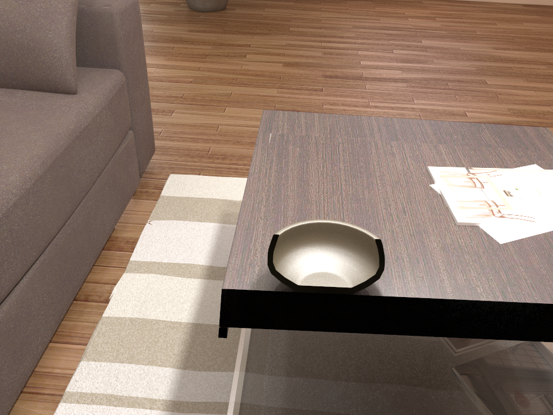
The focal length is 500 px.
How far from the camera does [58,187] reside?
135cm

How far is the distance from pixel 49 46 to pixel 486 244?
1.34 metres

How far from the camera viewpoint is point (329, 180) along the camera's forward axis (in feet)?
3.89

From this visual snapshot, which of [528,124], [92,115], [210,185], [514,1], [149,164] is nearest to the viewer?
[92,115]

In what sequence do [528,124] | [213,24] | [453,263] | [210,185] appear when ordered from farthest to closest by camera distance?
[213,24] > [528,124] > [210,185] > [453,263]

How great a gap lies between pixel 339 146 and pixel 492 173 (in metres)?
0.39

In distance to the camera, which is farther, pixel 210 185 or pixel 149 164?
pixel 149 164

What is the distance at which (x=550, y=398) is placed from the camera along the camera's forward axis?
40.4 inches

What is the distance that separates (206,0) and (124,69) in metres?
3.25

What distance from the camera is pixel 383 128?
1438 millimetres

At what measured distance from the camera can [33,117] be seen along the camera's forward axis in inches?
55.6

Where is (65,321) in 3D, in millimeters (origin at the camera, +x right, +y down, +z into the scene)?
(-646, 349, 1523)

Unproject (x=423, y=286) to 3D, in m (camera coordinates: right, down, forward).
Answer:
(0.26, 0.14, 0.89)

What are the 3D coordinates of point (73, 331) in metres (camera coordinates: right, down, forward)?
(-0.61, 0.37, 1.49)

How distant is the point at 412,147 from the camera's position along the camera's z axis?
1.34 meters

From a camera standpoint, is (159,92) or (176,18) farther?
(176,18)

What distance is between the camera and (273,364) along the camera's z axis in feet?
3.58

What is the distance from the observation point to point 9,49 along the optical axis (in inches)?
58.7

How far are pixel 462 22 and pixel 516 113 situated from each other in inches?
88.8

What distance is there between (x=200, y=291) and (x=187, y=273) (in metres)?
0.10

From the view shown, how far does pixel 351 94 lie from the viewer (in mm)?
3189

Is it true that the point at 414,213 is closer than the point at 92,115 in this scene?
Yes

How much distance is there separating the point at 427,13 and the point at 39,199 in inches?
193
